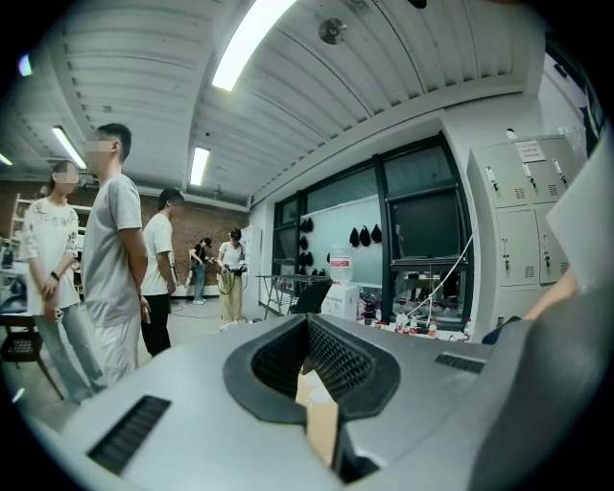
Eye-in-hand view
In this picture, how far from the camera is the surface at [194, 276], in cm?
The range from the camera to the surface at [194, 276] is 381 cm.
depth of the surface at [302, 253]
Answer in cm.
The z-distance from the camera to the surface at [302, 253] is 337 cm.
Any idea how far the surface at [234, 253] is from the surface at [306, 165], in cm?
Between the surface at [234, 253] and the surface at [306, 165], the distance is 227 cm.
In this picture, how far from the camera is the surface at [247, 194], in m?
Relative to the camera, the surface at [247, 194] sits at a depth of 4.52 m.
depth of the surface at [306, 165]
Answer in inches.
In camera coordinates, the surface at [306, 165] has a depth of 111 in.
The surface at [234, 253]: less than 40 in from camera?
No.
